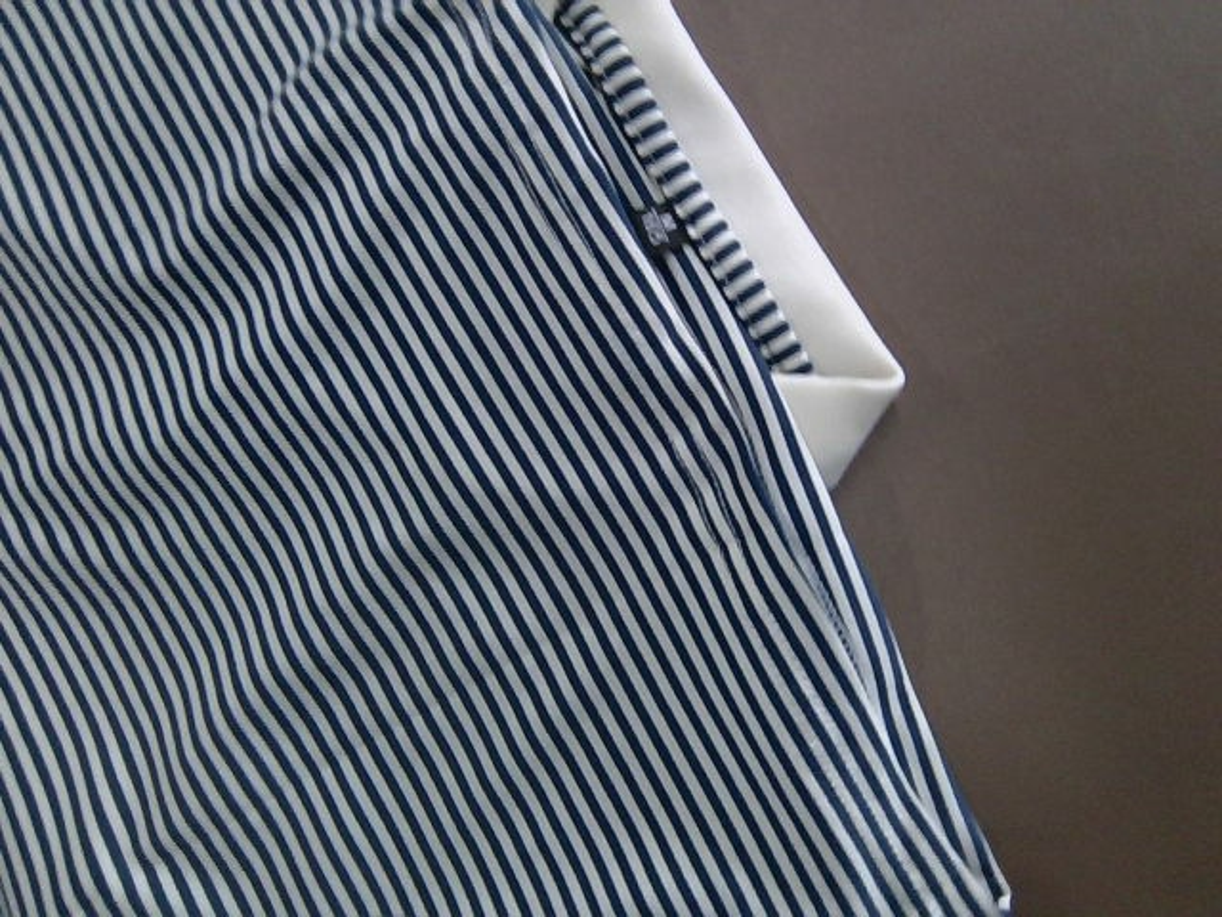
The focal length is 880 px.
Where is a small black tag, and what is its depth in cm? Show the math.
Pixel: (659, 228)
Edges: (653, 206), (668, 251)
Size in the image = √((668 - 653)² + (251 - 206)²) = 47 px
True size ≈ 1.3 cm
Distance = focal length × true size / size in the image = 880 × 1.3 / 47 = 24.3 cm
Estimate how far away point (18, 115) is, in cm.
26.4
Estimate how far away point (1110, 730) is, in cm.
24.7
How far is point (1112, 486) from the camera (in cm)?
24.8
